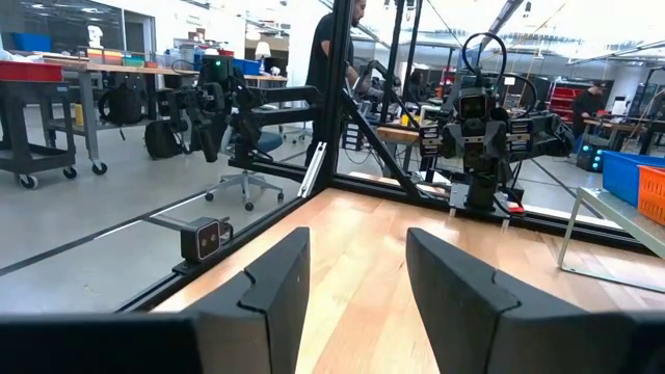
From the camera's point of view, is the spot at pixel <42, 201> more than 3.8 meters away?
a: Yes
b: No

b

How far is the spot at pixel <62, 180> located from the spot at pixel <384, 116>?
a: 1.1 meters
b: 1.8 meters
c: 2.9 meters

c

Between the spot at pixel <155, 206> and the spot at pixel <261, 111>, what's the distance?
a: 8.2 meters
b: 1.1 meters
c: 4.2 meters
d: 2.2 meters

d

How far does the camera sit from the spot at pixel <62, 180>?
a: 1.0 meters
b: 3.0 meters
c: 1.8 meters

b

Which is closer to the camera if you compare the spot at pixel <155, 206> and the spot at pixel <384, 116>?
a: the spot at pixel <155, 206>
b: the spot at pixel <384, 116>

b

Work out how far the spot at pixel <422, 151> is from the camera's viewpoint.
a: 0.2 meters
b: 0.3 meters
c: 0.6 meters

c

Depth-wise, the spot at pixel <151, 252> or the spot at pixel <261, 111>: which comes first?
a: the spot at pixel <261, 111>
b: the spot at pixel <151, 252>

a

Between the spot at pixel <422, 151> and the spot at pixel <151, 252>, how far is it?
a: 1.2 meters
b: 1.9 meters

b

